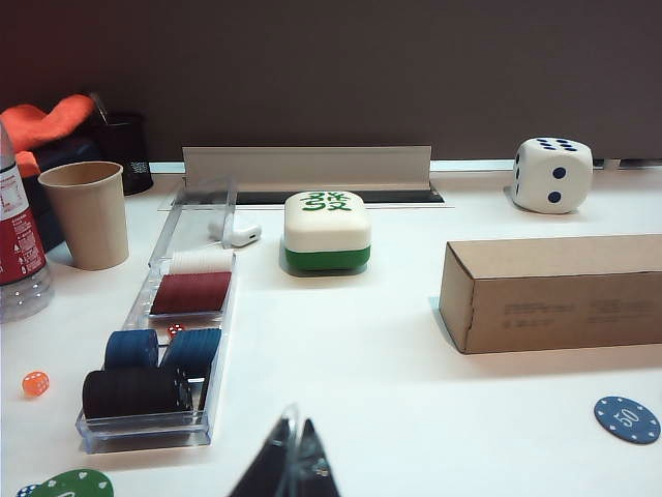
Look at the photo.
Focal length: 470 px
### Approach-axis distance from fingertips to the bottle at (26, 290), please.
The bottle at (26, 290) is 26.2 cm ahead.

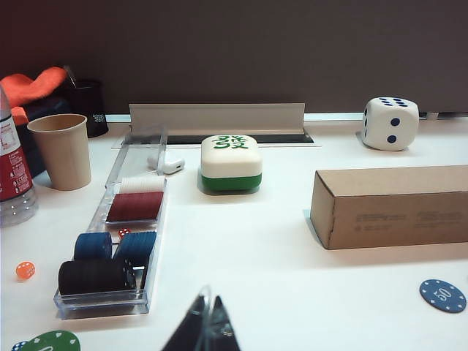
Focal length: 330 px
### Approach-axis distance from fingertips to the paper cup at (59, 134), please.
The paper cup at (59, 134) is 33.6 cm ahead.

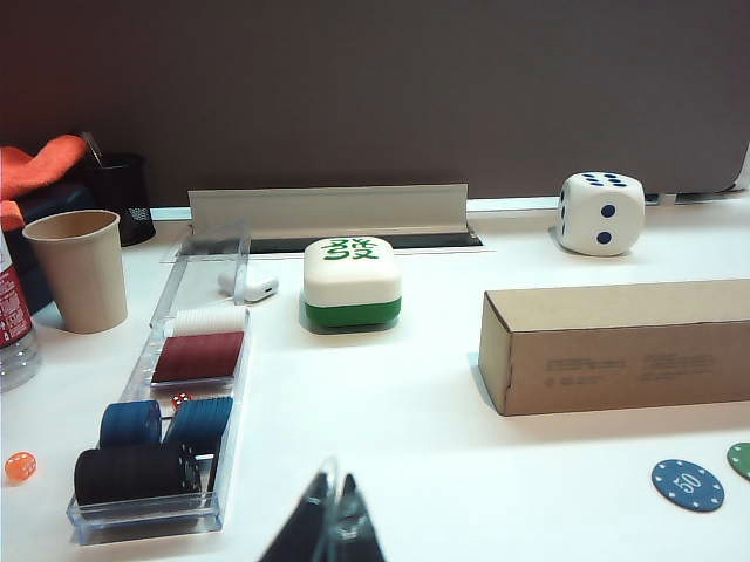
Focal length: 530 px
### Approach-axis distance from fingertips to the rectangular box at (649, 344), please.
The rectangular box at (649, 344) is 23.2 cm ahead.

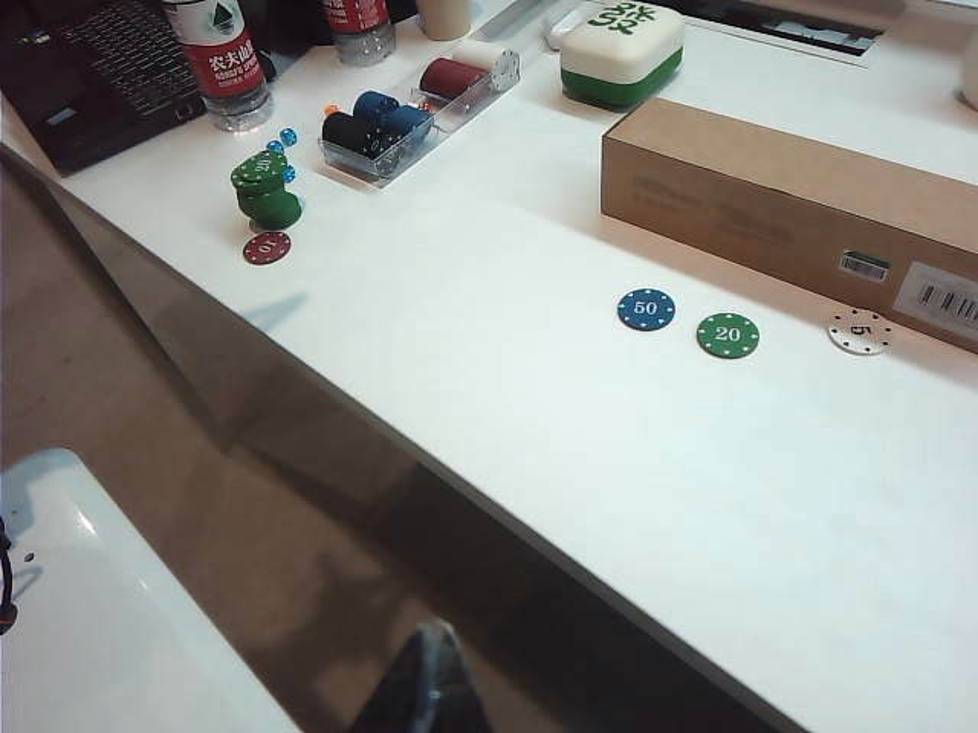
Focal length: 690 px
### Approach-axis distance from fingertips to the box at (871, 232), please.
The box at (871, 232) is 33.8 cm ahead.

